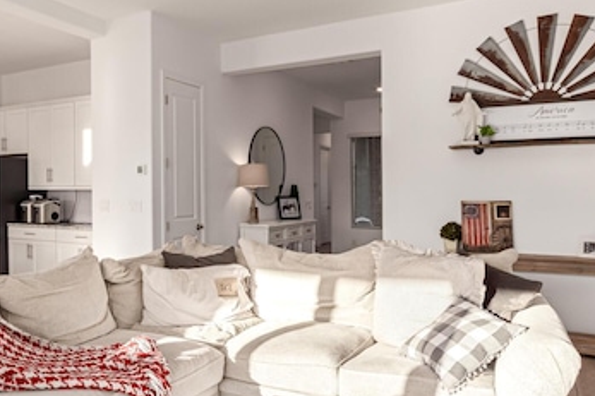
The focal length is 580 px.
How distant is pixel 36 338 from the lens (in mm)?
2477

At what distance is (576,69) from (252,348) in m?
3.33

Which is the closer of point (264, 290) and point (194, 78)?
point (264, 290)

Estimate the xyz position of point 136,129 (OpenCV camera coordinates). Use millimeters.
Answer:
(-1405, -595, 4870)

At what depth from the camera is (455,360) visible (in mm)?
2422

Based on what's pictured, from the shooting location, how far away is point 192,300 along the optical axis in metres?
3.17

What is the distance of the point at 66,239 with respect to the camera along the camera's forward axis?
5862mm

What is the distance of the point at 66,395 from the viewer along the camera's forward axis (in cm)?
196

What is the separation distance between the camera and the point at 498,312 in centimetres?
281

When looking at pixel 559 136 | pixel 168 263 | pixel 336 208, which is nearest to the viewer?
pixel 168 263

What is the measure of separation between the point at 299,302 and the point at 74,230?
344 centimetres

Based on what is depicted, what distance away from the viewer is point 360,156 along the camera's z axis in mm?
9370

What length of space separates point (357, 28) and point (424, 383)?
11.7ft

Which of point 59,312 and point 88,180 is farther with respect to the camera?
point 88,180

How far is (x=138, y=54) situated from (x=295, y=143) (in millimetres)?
2998

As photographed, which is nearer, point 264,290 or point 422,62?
point 264,290

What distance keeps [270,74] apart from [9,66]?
3132 mm

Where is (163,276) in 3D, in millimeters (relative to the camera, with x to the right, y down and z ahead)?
(-759, 445, 3184)

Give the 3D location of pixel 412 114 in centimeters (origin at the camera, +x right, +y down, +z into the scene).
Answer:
(96, -72, 506)

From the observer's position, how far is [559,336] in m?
2.37

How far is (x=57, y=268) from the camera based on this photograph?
9.53 feet

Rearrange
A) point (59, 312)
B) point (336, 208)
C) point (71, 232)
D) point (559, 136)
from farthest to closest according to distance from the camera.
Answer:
1. point (336, 208)
2. point (71, 232)
3. point (559, 136)
4. point (59, 312)

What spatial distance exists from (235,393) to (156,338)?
0.47 m
